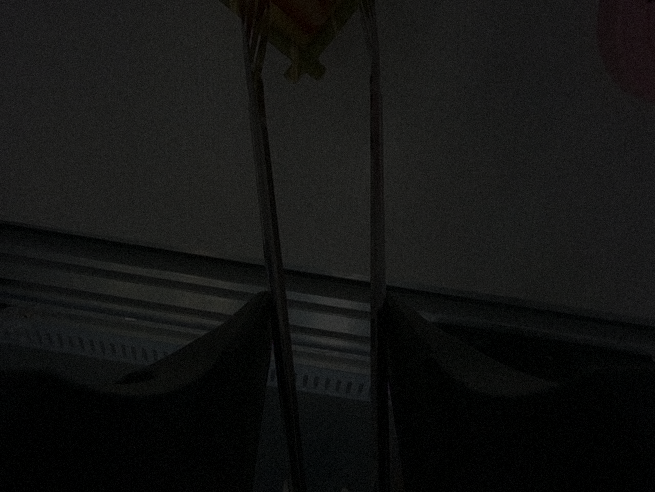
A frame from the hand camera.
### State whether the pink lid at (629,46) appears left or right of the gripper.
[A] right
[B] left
A

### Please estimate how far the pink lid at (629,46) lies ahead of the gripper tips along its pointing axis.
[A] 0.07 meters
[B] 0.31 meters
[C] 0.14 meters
C

